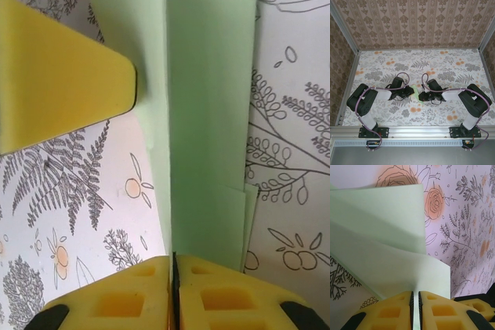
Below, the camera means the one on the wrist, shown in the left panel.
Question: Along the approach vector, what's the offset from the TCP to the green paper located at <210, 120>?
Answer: 0.020 m

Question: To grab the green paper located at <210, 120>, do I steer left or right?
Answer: right

